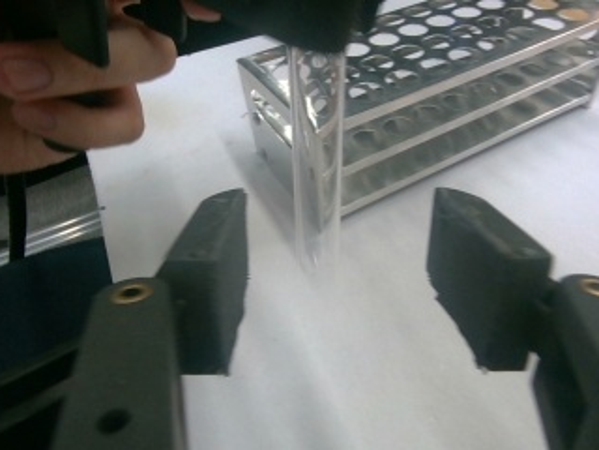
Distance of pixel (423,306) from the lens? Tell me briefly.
0.208 m from the camera.
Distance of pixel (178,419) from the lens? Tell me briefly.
0.052 m from the camera.
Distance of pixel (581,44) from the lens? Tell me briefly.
0.276 m from the camera.
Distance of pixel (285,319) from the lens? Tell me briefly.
0.212 m from the camera.
